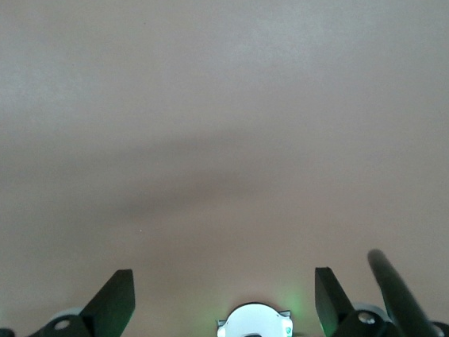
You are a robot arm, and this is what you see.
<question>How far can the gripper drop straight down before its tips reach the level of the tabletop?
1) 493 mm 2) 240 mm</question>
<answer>1)</answer>
